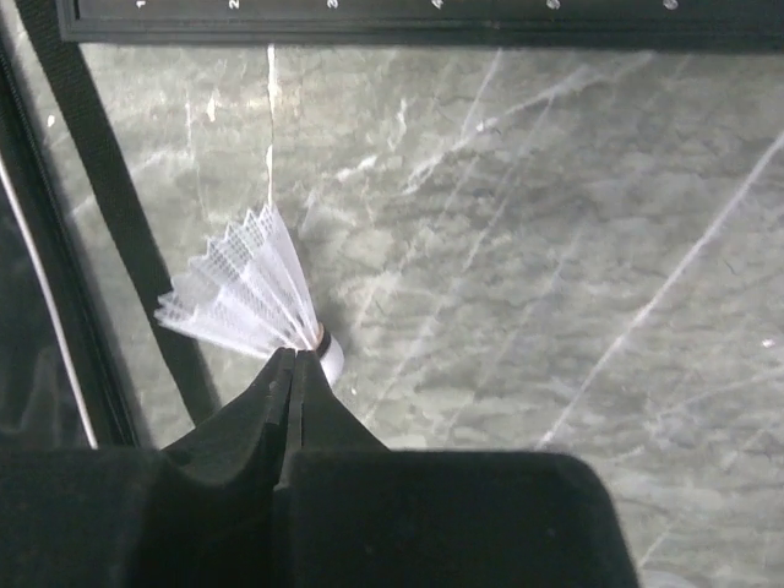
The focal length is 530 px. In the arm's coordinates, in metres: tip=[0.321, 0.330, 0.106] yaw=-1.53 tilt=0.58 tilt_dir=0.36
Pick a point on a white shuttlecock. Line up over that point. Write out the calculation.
White shuttlecock: pixel (235, 305)
Where the gripper would land: (346, 268)
Offset right in the picture ≈ -0.049 m
Offset up in the picture ≈ -0.017 m
Picture right, in the arm's axes = (cos(yaw), sin(yaw)) = (cos(-1.53), sin(-1.53)) = (0.041, -0.999)
Picture up, in the arm's axes = (-sin(yaw), cos(yaw)) = (0.999, 0.041)
Move = offset right * picture right + offset up * picture up = -0.049 * (0.041, -0.999) + (-0.017) * (0.999, 0.041) = (-0.019, 0.048) m
New position = tip + move = (0.321, 0.330) + (-0.019, 0.048) = (0.302, 0.378) m
Distance to move = sqrt((-0.019)^2 + 0.048^2) = 0.052 m
Lined up to begin with (within 0.02 m)? 0.052 >= 0.02, so no
